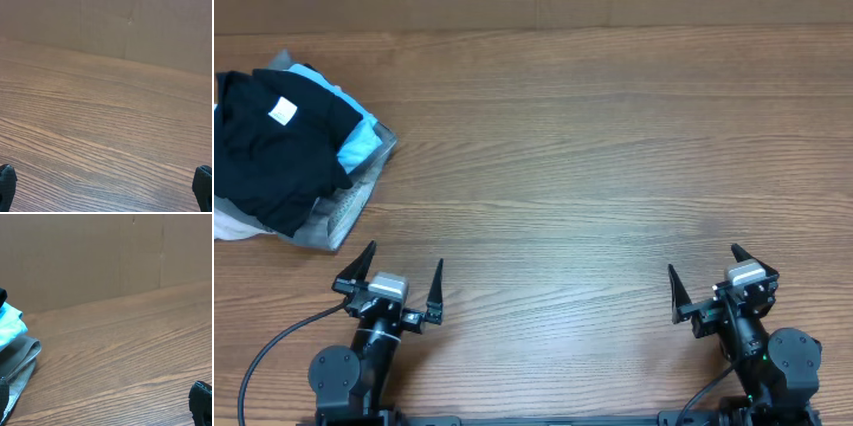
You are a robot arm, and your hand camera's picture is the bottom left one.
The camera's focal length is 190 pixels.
Which object lies further away from the lens, the brown cardboard wall @ (88, 254) or the spot at (123, 290)?
Options: the brown cardboard wall @ (88, 254) | the spot at (123, 290)
the spot at (123, 290)

What depth would a depth sensor at the camera report for the spot at (123, 329)?
Options: 122 millimeters | 466 millimeters | 62 millimeters | 238 millimeters
466 millimeters

From the camera, how far is the spot at (75, 386)?
Options: 534 millimeters | 322 millimeters
322 millimeters

